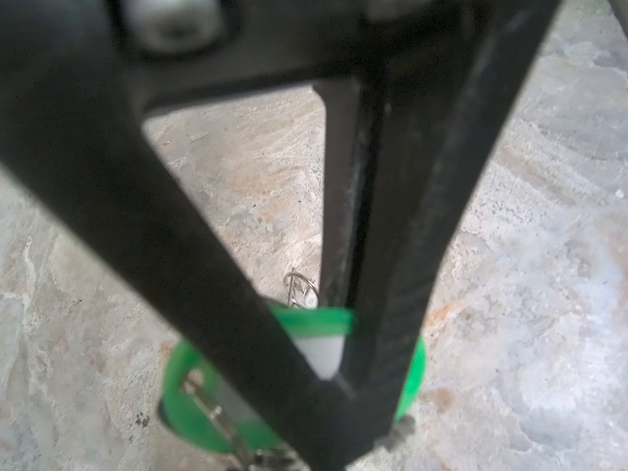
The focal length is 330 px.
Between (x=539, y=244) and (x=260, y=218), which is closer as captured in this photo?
(x=539, y=244)

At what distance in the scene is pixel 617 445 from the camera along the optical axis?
15.8cm

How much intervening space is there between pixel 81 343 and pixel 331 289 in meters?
0.285

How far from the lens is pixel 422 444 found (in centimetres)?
17.3

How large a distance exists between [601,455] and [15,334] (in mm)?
423

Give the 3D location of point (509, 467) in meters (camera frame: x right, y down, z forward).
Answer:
(0.091, 0.102, 0.162)

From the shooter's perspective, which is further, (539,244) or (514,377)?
(539,244)

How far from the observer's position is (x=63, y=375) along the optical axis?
24.7cm

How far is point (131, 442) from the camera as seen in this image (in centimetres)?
20.8

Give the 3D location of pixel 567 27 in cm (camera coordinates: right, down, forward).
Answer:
(19.8, -15.3, 28.8)

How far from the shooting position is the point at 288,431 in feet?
0.162

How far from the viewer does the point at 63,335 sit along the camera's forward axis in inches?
10.51

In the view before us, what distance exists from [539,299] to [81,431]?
307 mm

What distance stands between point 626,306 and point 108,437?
31.7 cm

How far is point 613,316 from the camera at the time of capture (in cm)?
18.3

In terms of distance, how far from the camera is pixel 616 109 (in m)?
0.242

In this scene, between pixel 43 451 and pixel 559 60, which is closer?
pixel 43 451

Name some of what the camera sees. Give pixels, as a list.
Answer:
- green-headed key (182, 392)
